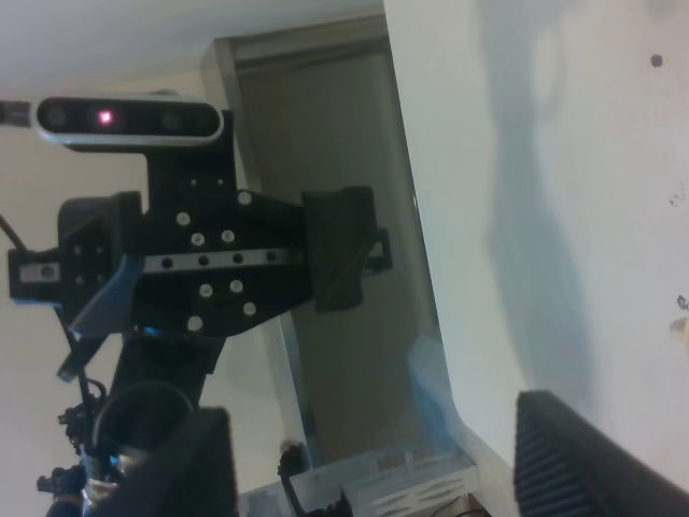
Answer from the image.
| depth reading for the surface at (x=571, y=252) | 52.2 centimeters |
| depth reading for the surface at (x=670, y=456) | 45.6 centimeters |
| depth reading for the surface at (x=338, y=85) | 230.6 centimeters |
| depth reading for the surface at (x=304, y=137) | 234.0 centimeters |
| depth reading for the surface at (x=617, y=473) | 8.6 centimeters |
